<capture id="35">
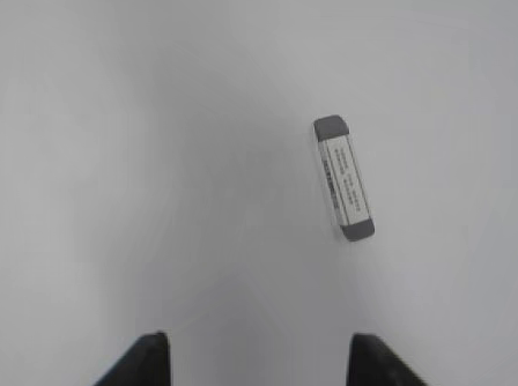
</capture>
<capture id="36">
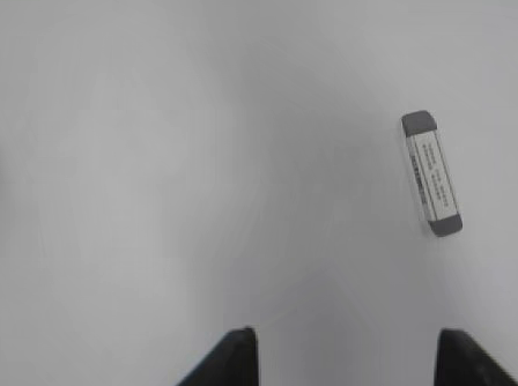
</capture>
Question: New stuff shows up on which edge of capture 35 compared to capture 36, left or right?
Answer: Right

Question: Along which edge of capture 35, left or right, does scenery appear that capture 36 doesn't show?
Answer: Right

